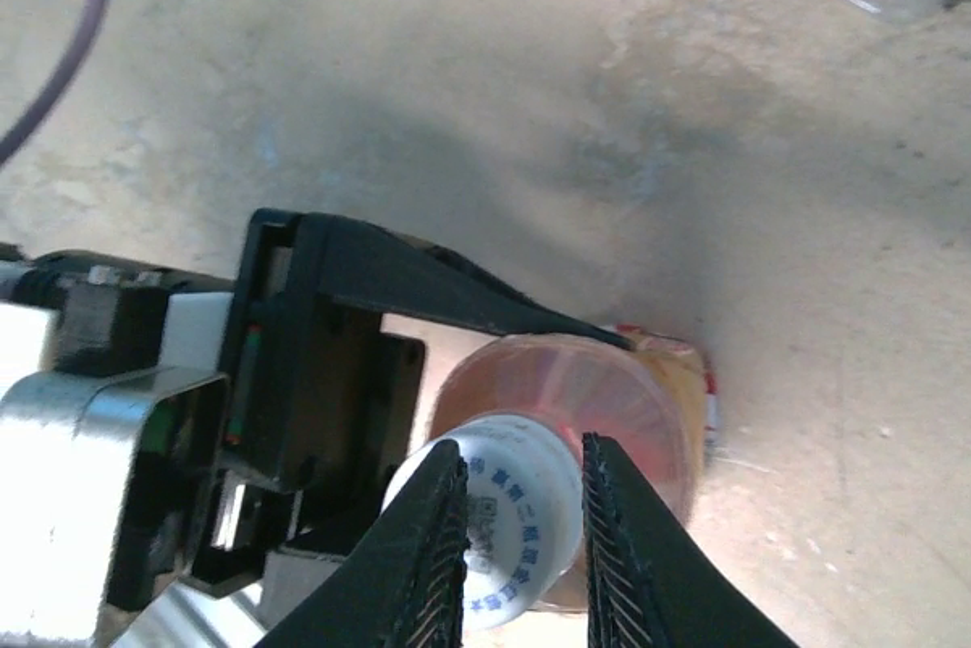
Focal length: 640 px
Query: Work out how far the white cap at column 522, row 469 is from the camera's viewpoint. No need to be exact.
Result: around 0.10m
